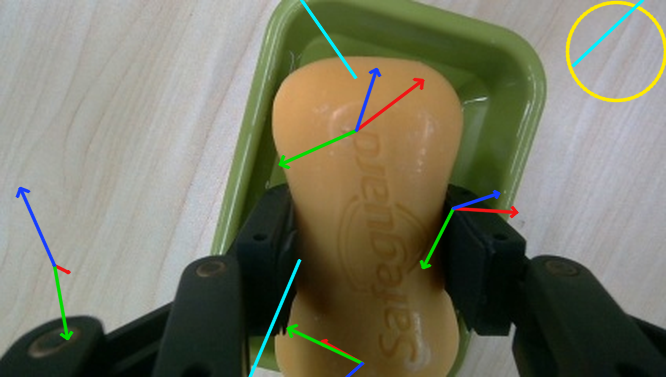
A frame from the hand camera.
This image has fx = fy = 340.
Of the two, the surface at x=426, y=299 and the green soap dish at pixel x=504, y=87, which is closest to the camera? The surface at x=426, y=299
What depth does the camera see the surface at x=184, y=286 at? Around 6cm
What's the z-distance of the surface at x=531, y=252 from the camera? Around 15cm
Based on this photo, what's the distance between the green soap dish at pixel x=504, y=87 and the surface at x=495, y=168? Around 3cm
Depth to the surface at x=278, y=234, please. Around 8cm
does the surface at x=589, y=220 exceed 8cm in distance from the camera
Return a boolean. True
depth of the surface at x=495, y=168 Around 12cm
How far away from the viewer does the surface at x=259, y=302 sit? Around 7cm
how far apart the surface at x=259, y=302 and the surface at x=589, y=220 Around 15cm
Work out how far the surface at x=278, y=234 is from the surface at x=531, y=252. Around 13cm
